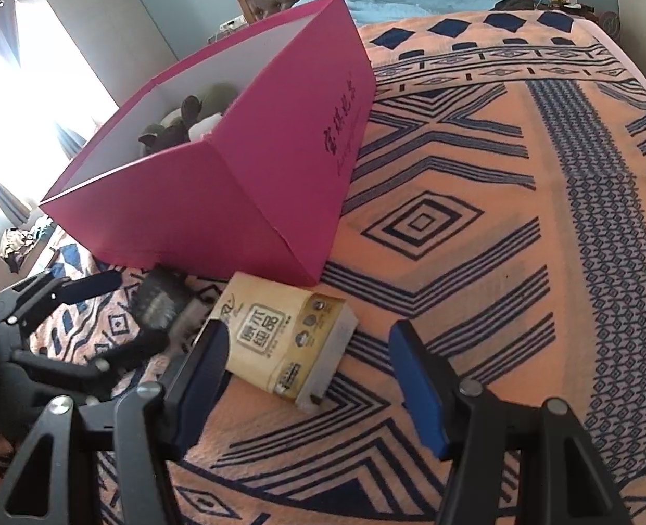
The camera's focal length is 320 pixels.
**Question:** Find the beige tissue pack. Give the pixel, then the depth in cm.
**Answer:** (286, 343), 13.7 cm

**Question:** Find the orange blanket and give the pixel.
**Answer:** (502, 189)

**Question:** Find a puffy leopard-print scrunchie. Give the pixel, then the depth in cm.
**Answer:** I can't spot any puffy leopard-print scrunchie.

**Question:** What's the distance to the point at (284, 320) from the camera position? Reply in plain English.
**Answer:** 14.3 cm.

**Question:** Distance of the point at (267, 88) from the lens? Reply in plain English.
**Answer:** 13.0 cm or so.

